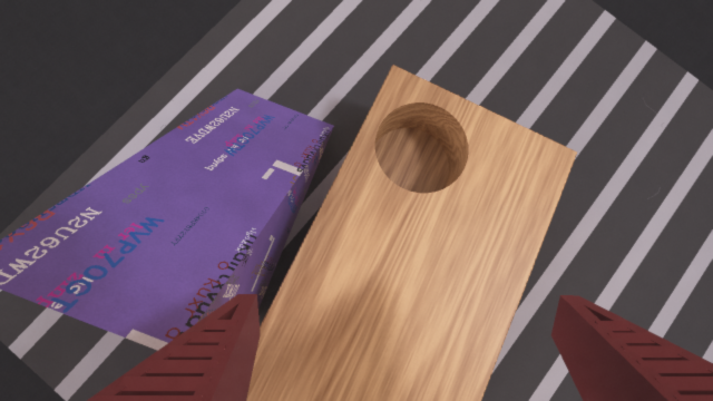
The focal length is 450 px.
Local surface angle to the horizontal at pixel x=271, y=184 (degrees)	47°
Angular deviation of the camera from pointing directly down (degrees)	12°
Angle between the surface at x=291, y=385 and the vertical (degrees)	90°
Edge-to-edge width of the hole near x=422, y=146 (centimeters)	4.4 cm
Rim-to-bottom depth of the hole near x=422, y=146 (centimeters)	3.5 cm
